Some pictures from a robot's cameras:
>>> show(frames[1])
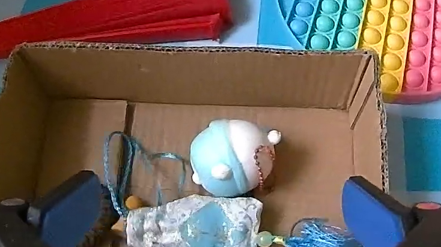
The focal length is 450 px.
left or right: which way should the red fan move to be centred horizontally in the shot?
right

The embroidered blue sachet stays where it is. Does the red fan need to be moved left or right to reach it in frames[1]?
right

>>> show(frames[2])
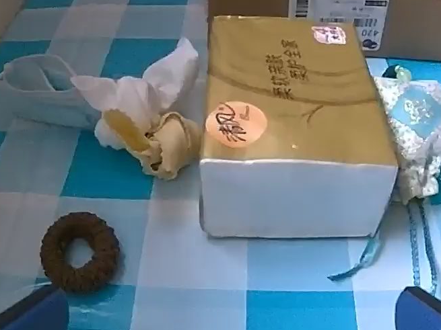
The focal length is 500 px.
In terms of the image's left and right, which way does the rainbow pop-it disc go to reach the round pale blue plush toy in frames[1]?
left

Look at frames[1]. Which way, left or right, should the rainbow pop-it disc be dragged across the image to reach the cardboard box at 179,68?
left

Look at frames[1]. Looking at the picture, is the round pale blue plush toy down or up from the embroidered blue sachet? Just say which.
up

